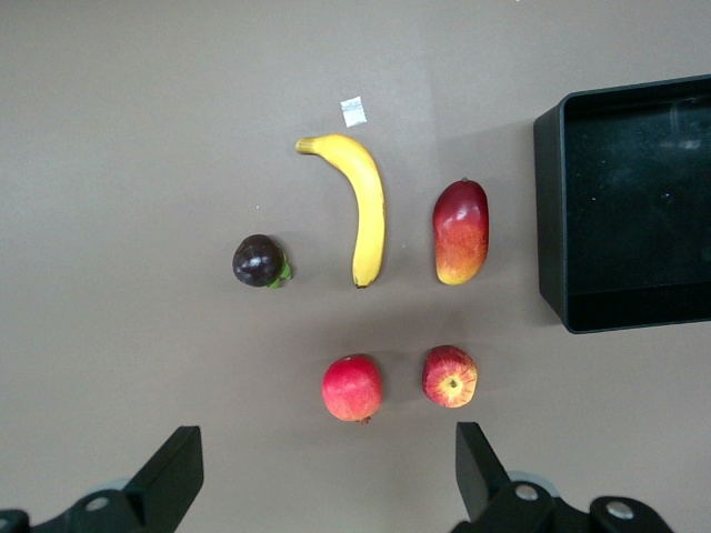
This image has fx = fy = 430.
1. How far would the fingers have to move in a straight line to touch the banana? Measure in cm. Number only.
37.1
